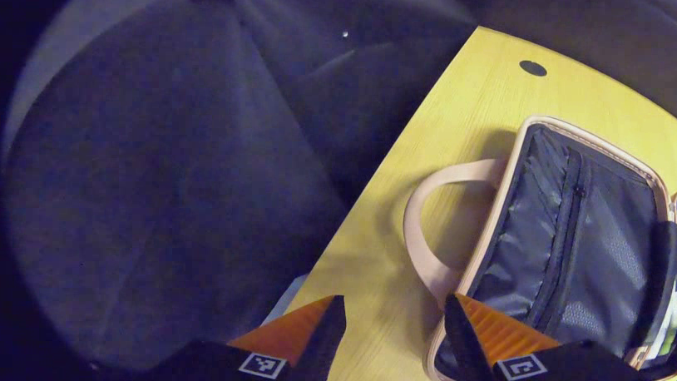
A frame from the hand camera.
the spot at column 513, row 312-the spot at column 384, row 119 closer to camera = spot at column 513, row 312
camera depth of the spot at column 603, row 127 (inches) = 10.2
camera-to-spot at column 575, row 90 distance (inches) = 11.8
